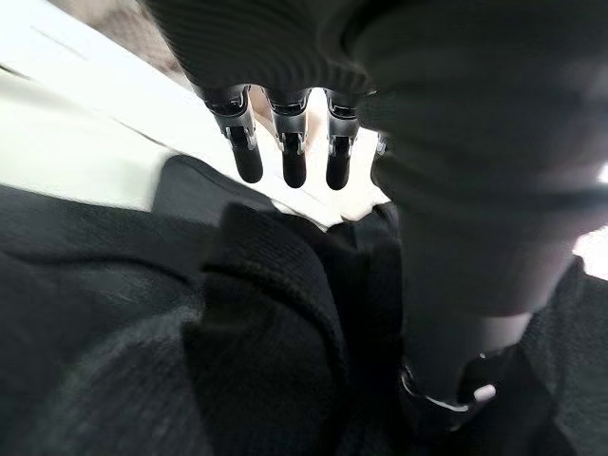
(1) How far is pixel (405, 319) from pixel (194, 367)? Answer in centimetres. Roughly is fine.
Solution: 5
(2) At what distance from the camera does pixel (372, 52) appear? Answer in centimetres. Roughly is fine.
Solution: 5
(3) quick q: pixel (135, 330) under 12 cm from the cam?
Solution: Yes.
